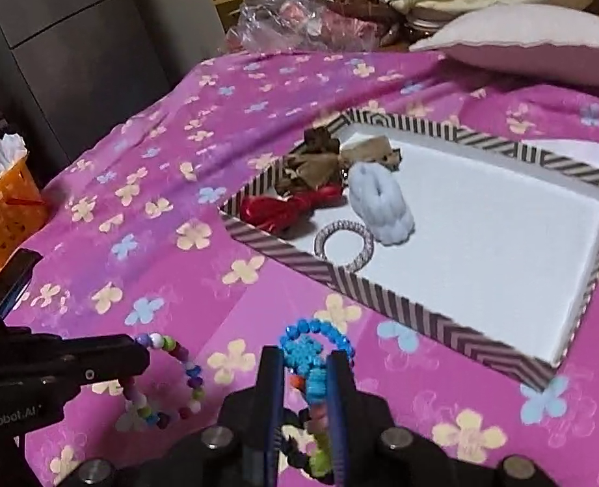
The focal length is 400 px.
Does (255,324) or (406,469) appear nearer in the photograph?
(406,469)

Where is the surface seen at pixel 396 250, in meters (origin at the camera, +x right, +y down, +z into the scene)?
(0.084, 0.005, 0.340)

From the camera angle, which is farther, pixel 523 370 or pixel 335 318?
pixel 335 318

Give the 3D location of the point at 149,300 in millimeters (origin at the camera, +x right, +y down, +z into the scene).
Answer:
(-150, 56, 376)

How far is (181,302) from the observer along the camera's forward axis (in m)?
0.363

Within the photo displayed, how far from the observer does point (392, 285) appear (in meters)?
0.313

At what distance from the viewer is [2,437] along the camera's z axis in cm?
10.3

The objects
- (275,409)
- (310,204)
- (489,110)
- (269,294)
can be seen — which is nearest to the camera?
(275,409)

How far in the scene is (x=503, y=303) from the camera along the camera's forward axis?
271 mm

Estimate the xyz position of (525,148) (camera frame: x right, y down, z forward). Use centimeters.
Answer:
(22.7, -9.7, 34.7)

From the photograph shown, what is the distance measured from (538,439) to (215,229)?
1.207 feet

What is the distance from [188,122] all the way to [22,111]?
3.131ft

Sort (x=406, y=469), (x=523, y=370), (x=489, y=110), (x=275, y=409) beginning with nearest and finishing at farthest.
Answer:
(x=406, y=469), (x=275, y=409), (x=523, y=370), (x=489, y=110)

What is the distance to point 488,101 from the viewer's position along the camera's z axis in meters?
0.496

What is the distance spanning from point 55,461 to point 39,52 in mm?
1295

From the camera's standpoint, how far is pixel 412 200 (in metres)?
0.383

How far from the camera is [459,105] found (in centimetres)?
49.1

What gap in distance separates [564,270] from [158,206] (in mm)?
470

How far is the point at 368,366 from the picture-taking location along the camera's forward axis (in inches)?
10.57

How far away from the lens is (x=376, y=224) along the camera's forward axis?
0.332m

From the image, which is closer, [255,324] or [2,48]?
[255,324]

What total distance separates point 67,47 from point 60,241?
1.001 meters

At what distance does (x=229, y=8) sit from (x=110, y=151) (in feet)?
3.238
